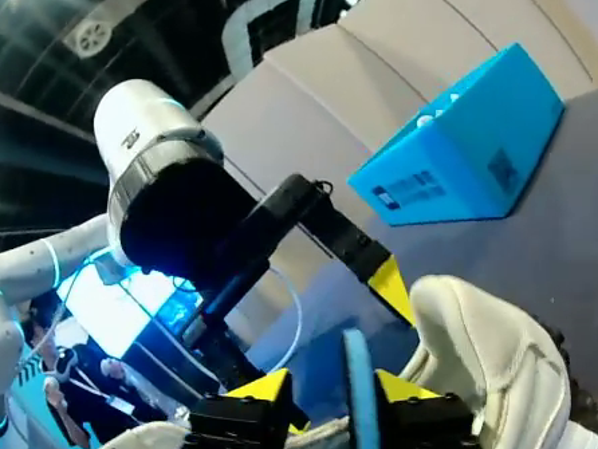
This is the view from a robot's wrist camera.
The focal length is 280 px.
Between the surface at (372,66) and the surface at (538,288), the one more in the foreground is the surface at (538,288).
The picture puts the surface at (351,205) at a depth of 177cm.
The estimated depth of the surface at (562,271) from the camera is 15cm.
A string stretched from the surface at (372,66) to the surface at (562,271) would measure 216cm.
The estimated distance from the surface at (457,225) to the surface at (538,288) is 20cm.
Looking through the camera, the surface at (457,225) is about 35cm away.
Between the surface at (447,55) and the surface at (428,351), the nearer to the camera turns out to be the surface at (428,351).
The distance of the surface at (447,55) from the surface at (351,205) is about 143cm.
